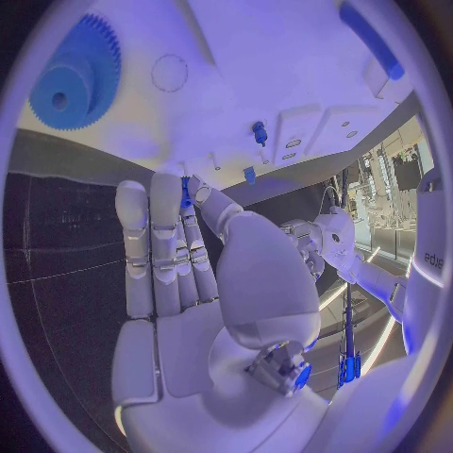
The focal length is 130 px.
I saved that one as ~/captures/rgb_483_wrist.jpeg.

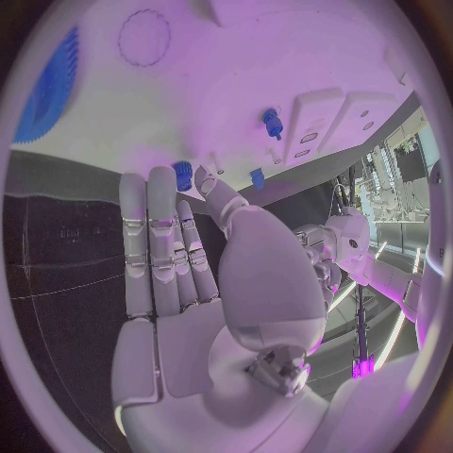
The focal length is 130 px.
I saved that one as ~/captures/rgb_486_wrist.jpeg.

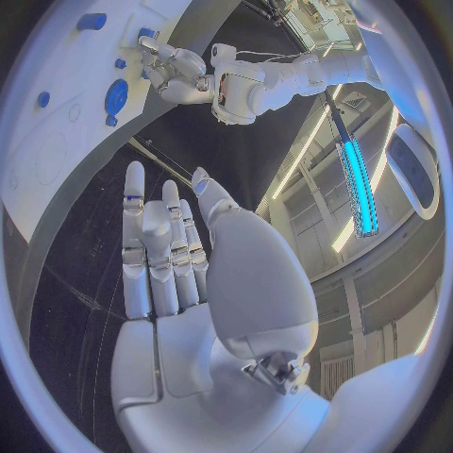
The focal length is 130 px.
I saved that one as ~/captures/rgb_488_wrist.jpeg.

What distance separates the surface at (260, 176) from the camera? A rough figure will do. 1.34 m
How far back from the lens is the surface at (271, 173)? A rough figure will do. 1.36 m
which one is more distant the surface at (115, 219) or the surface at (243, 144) the surface at (243, 144)
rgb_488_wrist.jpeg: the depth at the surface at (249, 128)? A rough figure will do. 1.06 m
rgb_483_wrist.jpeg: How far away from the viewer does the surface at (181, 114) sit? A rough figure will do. 0.09 m
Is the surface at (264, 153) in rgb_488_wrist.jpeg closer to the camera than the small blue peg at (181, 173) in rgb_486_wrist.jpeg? no
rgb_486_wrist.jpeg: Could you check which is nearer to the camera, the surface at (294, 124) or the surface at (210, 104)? the surface at (210, 104)
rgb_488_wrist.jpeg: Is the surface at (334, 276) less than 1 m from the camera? no
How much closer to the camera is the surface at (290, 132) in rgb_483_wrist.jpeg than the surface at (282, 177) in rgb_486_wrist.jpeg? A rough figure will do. 0.14 m
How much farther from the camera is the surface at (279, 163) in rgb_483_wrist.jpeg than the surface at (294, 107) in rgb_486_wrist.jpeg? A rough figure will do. 0.13 m
